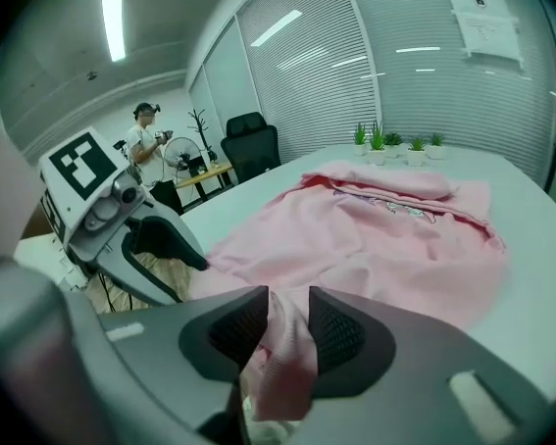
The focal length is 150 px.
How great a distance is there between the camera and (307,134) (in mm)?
1092

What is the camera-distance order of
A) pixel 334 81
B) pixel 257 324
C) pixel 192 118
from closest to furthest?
1. pixel 257 324
2. pixel 334 81
3. pixel 192 118

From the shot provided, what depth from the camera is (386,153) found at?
0.409 meters

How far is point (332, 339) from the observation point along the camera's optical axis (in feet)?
0.246

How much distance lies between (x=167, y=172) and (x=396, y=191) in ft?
8.750

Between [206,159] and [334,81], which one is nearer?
[334,81]

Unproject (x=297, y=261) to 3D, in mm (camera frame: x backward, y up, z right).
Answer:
(-161, -43, 21)

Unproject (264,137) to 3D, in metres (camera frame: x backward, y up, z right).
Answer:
(-1.213, 0.756, -0.132)

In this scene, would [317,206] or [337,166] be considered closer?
[317,206]

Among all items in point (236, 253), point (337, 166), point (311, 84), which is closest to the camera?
point (236, 253)

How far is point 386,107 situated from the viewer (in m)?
0.577

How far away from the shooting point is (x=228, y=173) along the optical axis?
5.483ft

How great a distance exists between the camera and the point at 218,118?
1.977 m

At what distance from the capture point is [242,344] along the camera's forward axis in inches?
3.08

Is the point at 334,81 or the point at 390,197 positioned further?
the point at 334,81

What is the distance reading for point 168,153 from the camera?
208.2cm

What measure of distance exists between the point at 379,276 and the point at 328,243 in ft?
0.236

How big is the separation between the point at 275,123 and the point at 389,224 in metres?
1.485

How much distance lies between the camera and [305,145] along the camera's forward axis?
1170mm

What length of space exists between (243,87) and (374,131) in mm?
1650

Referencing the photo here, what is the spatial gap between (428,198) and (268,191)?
371 millimetres

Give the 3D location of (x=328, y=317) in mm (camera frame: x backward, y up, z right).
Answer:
(-82, -60, 30)

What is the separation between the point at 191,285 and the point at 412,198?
0.350 metres
